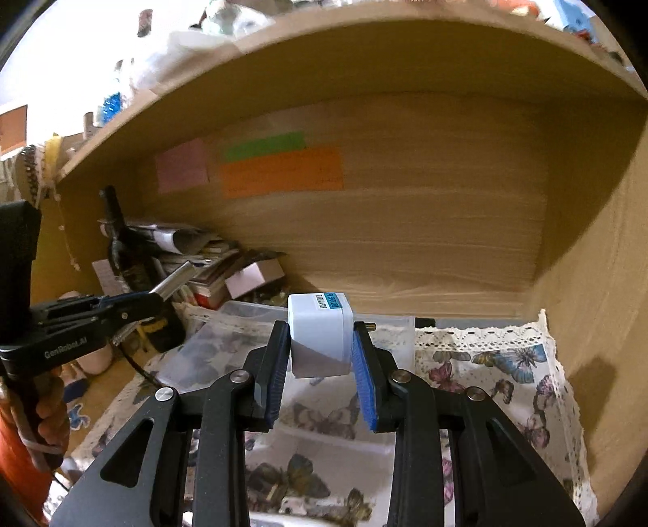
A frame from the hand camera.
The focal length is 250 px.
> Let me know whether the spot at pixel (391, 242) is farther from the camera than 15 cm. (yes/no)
yes
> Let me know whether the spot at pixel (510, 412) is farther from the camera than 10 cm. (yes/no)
yes
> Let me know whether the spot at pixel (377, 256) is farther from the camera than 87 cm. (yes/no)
no
